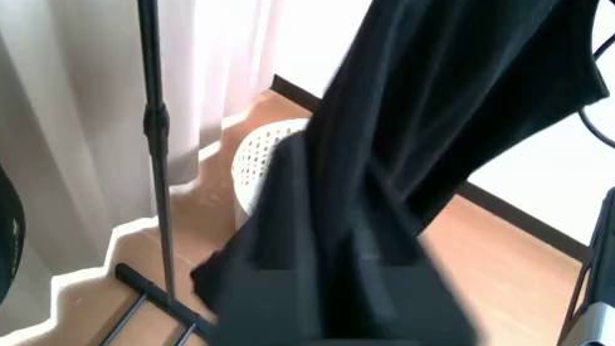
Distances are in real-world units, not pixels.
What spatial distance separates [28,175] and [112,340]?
23.29 inches

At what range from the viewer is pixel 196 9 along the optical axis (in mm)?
804

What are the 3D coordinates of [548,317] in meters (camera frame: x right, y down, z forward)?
(0.831, 0.498, 1.443)

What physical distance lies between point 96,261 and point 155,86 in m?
0.93

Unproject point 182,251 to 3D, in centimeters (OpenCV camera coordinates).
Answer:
(-40.4, 25.1, 130.2)

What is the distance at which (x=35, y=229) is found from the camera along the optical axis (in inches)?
33.70

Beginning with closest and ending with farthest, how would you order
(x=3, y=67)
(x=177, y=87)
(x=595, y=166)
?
(x=3, y=67)
(x=177, y=87)
(x=595, y=166)

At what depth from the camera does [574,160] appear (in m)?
1.38

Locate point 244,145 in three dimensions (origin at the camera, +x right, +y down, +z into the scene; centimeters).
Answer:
(-19.1, -8.5, 122.0)

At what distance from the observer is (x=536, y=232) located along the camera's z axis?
1630mm

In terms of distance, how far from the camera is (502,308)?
1430mm

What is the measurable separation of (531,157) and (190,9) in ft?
4.06

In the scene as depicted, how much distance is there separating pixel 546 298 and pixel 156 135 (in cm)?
150.5

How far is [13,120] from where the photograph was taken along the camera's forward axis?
0.60 m

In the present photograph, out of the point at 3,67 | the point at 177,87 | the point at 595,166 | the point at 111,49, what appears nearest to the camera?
the point at 3,67

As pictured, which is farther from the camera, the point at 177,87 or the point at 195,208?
the point at 195,208

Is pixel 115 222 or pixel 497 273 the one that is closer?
pixel 115 222

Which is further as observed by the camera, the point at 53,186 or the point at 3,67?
the point at 53,186

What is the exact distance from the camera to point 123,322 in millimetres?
1122

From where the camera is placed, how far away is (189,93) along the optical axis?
3.149ft

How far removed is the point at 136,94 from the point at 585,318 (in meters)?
0.84

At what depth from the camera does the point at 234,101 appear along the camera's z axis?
1563mm

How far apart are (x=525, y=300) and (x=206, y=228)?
1.14 metres
